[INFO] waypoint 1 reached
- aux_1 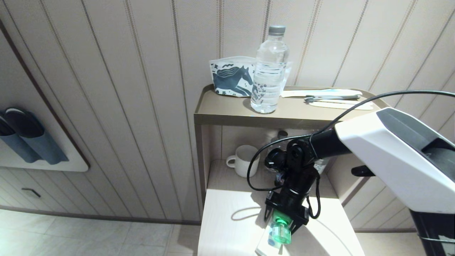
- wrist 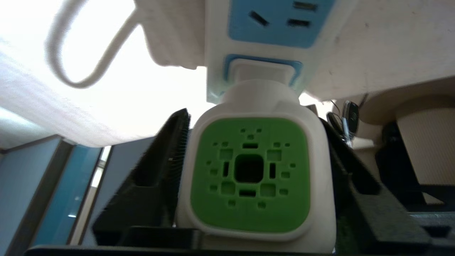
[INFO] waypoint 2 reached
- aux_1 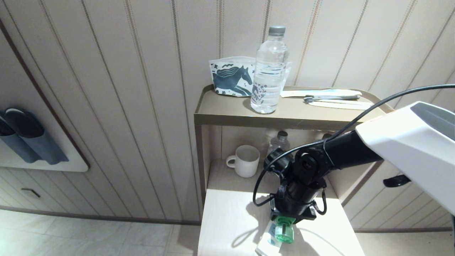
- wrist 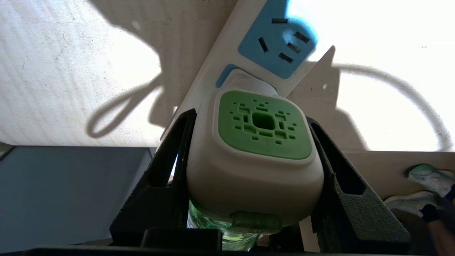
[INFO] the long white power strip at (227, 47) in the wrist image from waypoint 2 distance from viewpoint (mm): 131
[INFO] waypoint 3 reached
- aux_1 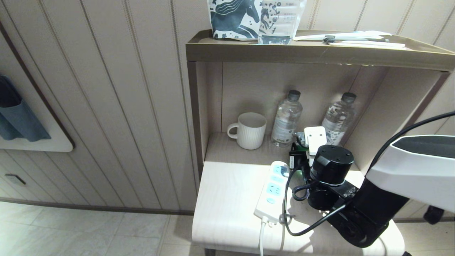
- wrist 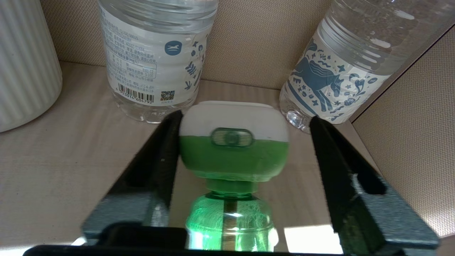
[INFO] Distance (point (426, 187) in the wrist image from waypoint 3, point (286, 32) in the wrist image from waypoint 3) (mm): 171
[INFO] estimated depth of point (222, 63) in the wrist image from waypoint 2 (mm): 135
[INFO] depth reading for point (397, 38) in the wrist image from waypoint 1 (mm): 126
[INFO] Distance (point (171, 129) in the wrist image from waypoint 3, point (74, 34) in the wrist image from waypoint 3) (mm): 160
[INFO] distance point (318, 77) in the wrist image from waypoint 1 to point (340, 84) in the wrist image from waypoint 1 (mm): 18
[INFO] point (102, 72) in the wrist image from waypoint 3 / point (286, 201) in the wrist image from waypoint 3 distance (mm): 194
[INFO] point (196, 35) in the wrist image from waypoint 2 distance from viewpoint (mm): 150
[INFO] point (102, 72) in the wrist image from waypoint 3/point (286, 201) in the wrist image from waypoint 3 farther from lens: point (102, 72) in the wrist image from waypoint 3
